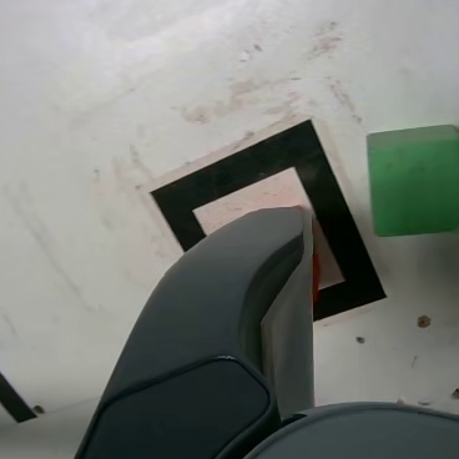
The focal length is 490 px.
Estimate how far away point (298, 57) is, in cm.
23.1
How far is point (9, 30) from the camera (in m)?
0.244
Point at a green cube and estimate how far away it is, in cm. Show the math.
Position in the image: (418, 181)
Edges: (415, 128), (421, 232)
Span in the image = sqrt((421 - 415)**2 + (232 - 128)**2) = 104 px
Actual span ~ 4.8 cm
Depth = focal length * actual span / span in the image = 490 * 4.8 / 104 = 22.6 cm
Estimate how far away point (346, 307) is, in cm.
28.8
